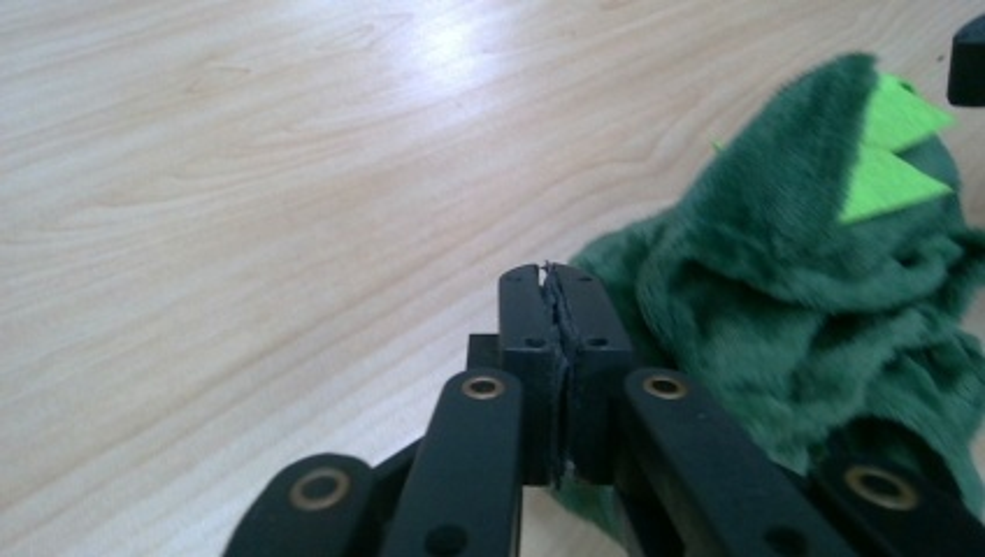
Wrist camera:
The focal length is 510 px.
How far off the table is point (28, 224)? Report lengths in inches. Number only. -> 0.0
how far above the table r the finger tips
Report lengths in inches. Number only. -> 3.4
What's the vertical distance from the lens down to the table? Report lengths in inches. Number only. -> 7.2
